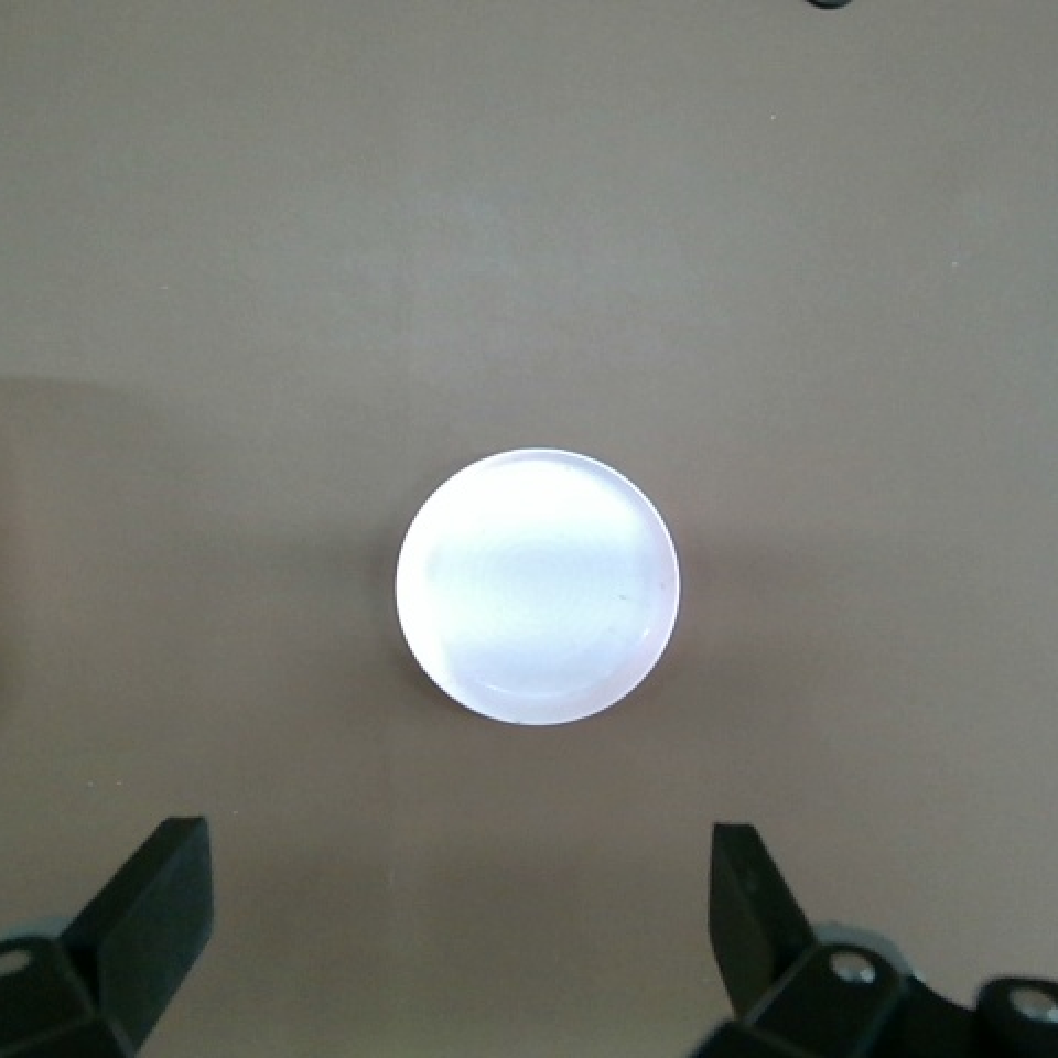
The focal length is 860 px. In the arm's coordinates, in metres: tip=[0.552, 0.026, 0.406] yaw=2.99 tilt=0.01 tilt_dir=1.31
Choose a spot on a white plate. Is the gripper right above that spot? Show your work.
White plate: at (536, 563)
Spot straight below the gripper: (504, 544)
Error right in the picture ≈ 0.021 m
Error up in the picture ≈ -0.013 m
Picture right, in the arm's axes = (cos(yaw), sin(yaw)) = (cos(2.99), sin(2.99)) = (-0.989, 0.151)
Picture up, in the arm's axes = (-sin(yaw), cos(yaw)) = (-0.151, -0.989)
Move = error right × picture right + error up × picture up = 0.021 × (-0.989, 0.151) + (-0.013) × (-0.151, -0.989) = (-0.019, 0.016) m
Target = tip + move = (0.552, 0.026) + (-0.019, 0.016) = (0.533, 0.042) m
Length of the move = √((-0.019)² + 0.016²) = 0.025 m
Lined up (within 0.02 m)? 0.025 ≥ 0.02, so no
